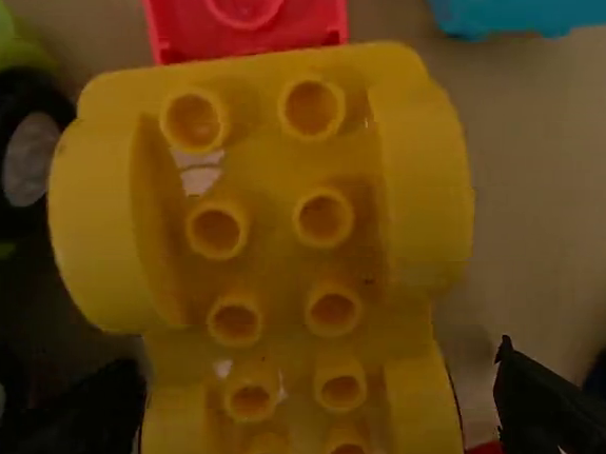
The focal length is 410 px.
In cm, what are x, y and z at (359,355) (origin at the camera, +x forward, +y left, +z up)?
(6.9, -1.0, -2.2)

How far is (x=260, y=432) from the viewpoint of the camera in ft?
0.24

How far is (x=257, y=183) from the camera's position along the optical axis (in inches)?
2.38

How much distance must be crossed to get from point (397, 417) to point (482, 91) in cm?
6.7

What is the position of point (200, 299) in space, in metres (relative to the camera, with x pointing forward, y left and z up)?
(0.065, 0.016, -0.011)

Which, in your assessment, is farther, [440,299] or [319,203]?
[440,299]

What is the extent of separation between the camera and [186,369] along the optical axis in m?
0.07

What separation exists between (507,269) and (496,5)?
0.189 feet

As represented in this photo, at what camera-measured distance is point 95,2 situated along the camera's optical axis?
0.08 meters

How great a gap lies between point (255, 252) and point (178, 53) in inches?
1.43

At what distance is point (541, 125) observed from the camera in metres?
0.09

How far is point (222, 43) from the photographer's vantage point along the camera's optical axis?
6.9 cm

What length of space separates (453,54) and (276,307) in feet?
0.20

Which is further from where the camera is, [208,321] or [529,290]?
[529,290]

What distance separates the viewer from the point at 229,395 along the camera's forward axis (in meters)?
0.07

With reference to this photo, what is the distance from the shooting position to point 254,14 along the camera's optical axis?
0.07m

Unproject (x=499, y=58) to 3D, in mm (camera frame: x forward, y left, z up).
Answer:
(84, -41, 35)

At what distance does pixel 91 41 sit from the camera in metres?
0.08

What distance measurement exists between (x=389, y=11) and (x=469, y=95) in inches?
0.94

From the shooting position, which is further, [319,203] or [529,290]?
[529,290]

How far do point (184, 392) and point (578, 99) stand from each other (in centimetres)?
9.8
